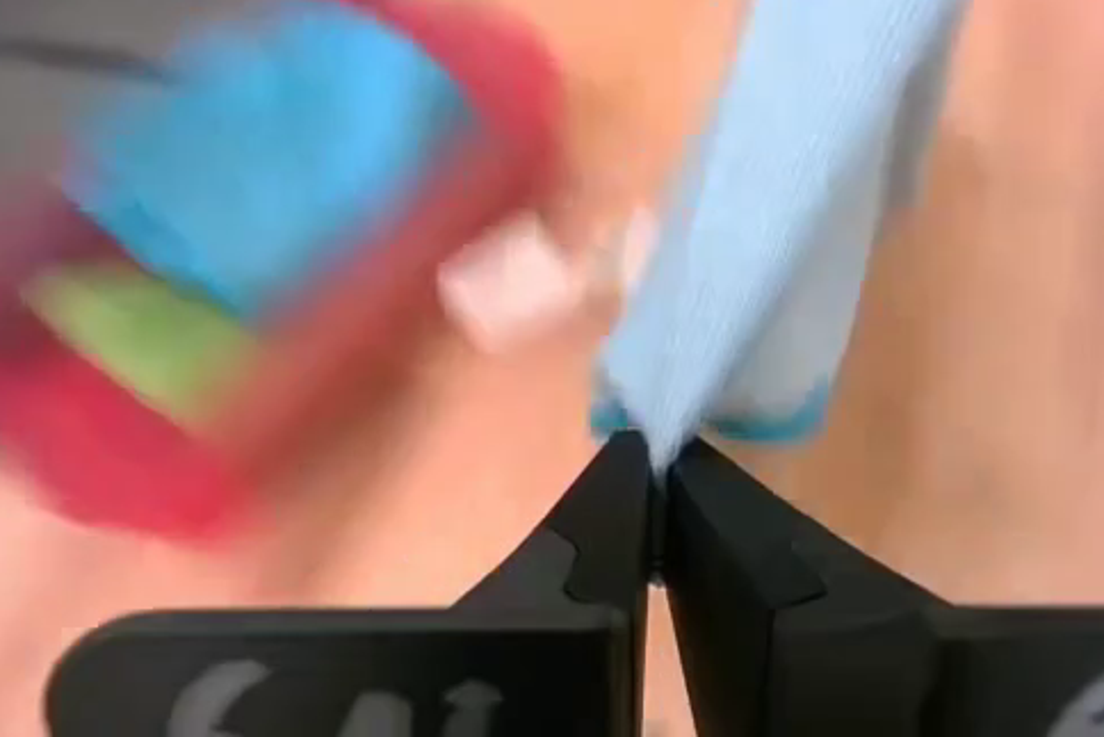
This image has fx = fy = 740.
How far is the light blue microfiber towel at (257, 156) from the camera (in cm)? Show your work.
True span ≈ 16.4 cm
Edges: (132, 256), (405, 39)
Span in pixels = sqrt((405 - 132)^2 + (256 - 39)^2) = 349 px
Distance = focal length * true span / span in pixels = 740 * 16.4 / 349 = 34.8 cm
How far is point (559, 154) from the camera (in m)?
0.357
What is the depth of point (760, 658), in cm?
6.1
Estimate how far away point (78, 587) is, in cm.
28.8
